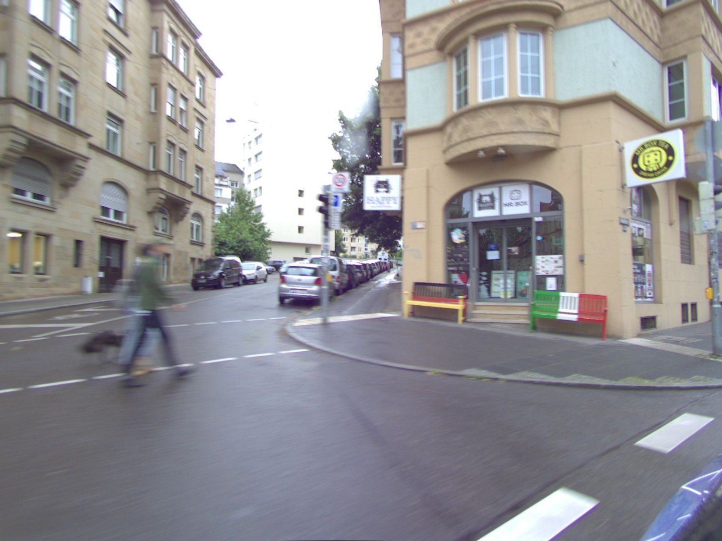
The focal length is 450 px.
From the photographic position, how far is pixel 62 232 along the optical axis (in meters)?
19.0

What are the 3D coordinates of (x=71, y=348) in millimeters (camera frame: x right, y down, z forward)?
(-4461, 1157, 6693)

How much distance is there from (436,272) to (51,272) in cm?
1640

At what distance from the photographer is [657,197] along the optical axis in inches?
495

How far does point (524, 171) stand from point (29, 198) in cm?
1858

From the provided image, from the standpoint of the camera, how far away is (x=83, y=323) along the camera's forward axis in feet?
33.2

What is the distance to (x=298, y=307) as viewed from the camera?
14828 millimetres

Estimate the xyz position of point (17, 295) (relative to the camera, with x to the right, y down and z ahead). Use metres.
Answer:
(-13.32, 0.93, 16.68)

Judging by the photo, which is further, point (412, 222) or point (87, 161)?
point (87, 161)

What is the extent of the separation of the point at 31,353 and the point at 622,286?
11596 millimetres

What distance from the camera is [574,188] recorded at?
10914mm

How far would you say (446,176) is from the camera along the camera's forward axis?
12370 mm

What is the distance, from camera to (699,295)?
47.3ft

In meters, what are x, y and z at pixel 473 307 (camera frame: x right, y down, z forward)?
(2.93, 0.94, 11.95)

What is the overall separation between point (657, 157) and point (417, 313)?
6449 mm

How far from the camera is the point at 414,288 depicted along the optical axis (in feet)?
40.7

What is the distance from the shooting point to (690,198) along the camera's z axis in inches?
571

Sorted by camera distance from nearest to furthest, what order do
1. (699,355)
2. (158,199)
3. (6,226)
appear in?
(699,355) → (6,226) → (158,199)

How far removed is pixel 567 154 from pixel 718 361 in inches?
210

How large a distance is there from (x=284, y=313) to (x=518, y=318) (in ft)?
20.1

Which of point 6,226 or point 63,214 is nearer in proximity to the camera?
point 6,226

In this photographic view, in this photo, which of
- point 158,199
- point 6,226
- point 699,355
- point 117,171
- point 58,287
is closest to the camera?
point 699,355
